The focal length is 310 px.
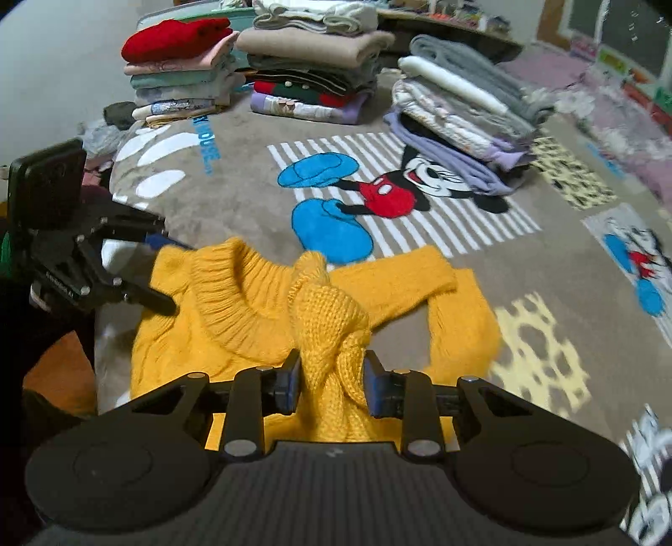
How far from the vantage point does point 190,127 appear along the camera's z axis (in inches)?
20.25

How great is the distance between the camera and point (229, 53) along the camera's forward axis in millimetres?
530

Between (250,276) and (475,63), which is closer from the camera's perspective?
(250,276)

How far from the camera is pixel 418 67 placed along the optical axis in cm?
40.7

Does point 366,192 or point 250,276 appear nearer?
point 250,276

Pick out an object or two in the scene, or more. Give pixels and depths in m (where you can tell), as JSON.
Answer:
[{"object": "blanket", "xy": [235, 210], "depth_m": 0.370}, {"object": "yellow sweater", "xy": [261, 311]}]

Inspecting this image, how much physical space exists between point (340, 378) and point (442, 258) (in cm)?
21.4

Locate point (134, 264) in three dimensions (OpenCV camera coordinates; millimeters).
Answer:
(-234, -21, 317)

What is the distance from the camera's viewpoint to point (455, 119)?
0.425 m

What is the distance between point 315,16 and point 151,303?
527mm

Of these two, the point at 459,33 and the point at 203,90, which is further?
the point at 459,33

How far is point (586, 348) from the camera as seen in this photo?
10.87 inches

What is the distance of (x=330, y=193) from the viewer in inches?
15.55

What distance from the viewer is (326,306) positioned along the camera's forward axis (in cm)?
16.5

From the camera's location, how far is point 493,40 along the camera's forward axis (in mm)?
1239

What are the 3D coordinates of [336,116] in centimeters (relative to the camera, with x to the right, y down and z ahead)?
(0.8, -30.9, 52.3)

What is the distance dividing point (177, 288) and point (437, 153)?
0.441m

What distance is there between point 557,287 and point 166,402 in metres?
0.425
